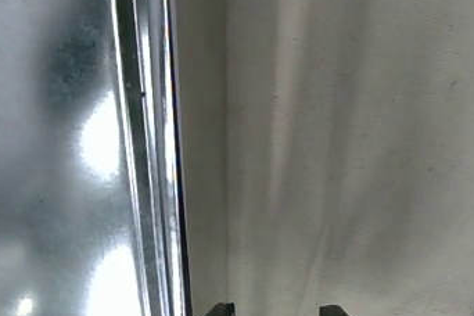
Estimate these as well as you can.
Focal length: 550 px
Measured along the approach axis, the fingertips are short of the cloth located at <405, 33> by 3.1 centimetres.
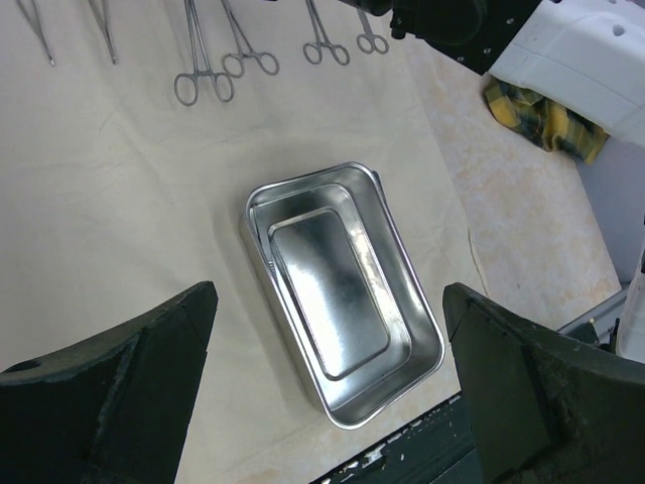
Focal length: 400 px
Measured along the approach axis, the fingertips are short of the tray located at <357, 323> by 12.9 centimetres.
